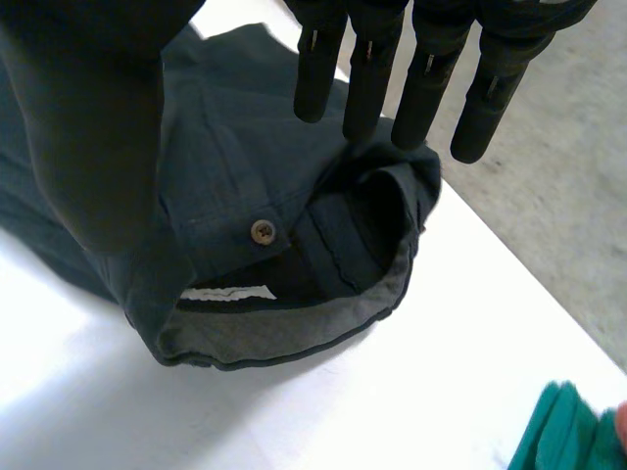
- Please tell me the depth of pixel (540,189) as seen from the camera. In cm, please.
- About 57.2 cm.
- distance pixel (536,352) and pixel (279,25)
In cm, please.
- About 62.9 cm.
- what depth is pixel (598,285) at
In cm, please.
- About 55.7 cm.
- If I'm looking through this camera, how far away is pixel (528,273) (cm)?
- About 59.8 cm.
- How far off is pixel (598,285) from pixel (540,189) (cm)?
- About 16.1 cm.
